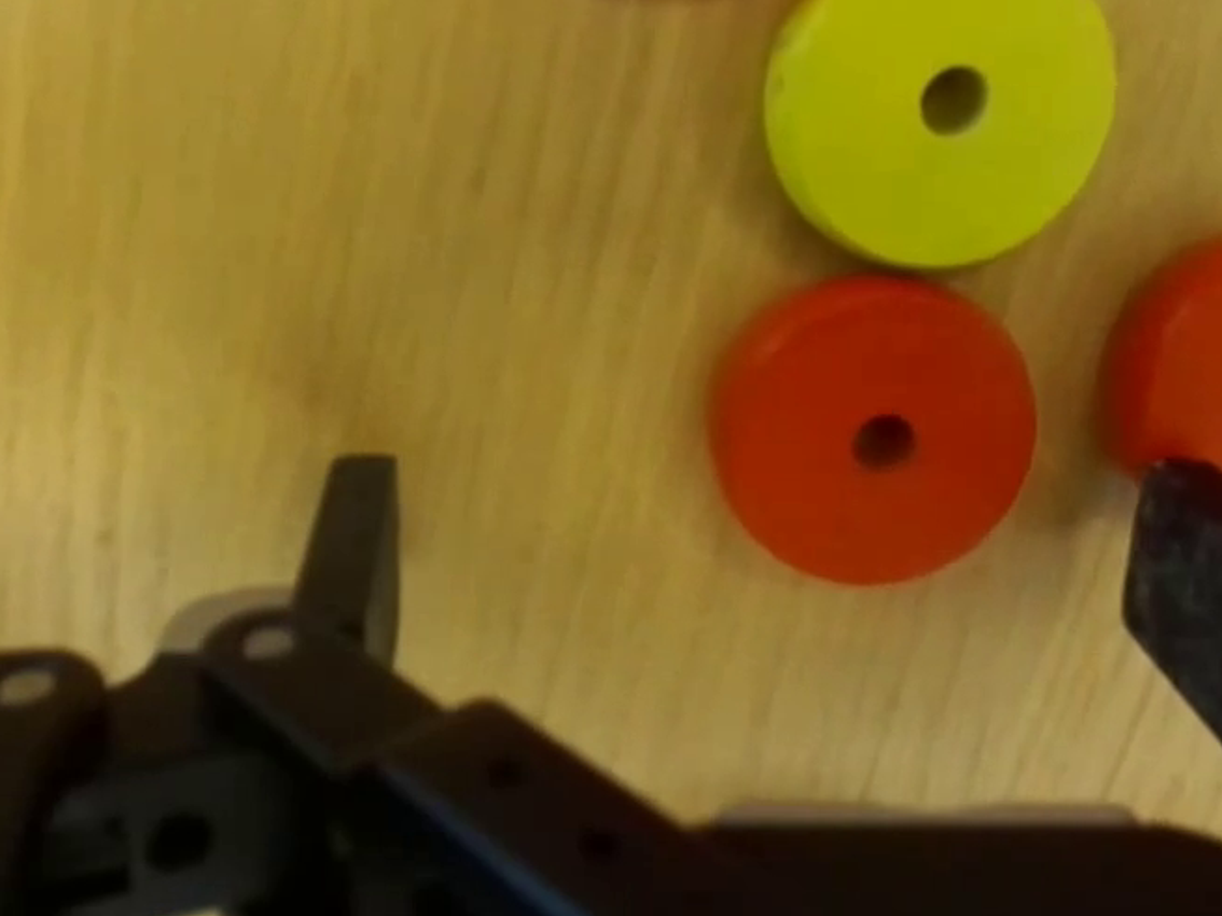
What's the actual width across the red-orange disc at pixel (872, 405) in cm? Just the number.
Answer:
3.7
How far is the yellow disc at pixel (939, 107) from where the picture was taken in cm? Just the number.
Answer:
14.7
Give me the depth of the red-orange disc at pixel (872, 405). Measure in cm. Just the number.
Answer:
15.4
